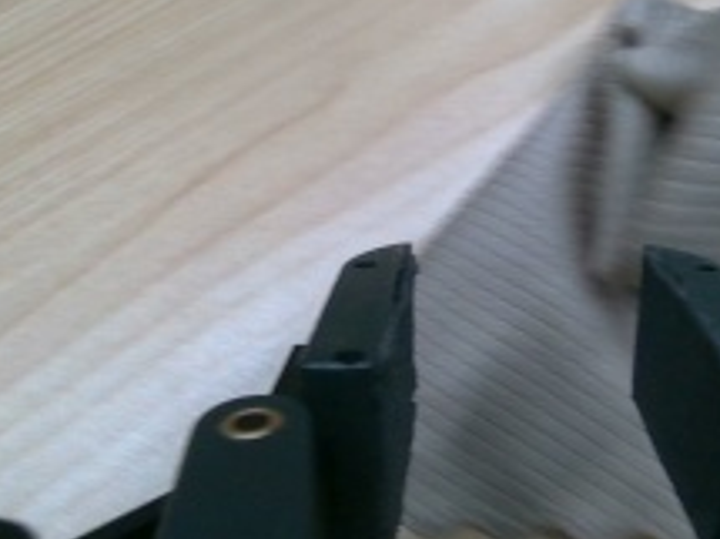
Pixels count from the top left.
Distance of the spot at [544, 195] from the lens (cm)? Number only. 13.0
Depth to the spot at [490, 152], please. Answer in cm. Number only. 14.9
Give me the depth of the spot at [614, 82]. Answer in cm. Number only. 14.4
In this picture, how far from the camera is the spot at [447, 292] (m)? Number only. 0.124
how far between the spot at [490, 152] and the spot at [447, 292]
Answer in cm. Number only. 4.0
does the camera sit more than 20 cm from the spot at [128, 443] No
